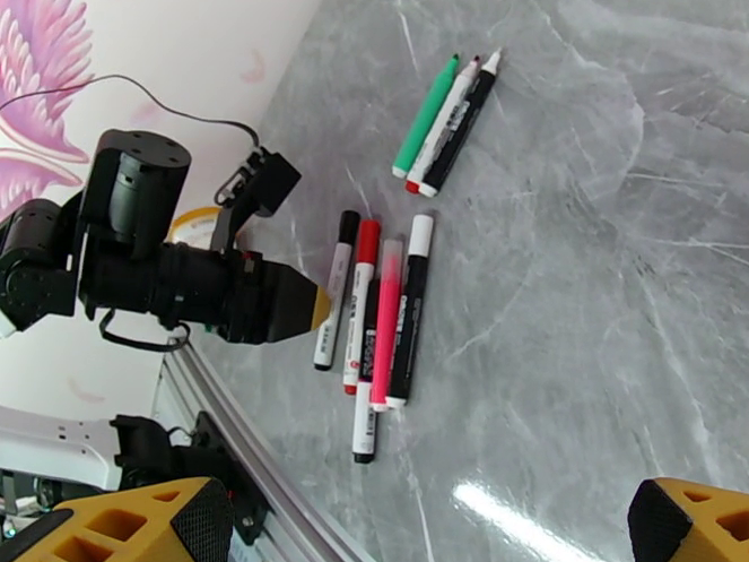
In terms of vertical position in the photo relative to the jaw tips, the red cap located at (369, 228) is further up.
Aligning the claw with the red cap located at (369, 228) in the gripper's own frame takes 5.1 centimeters to the left and 6.4 centimeters down.
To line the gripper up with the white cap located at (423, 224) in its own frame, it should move 0.6 centimeters to the left and 4.7 centimeters down.
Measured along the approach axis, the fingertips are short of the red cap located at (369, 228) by 31.9 centimeters.
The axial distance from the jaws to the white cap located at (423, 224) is 28.4 centimeters.
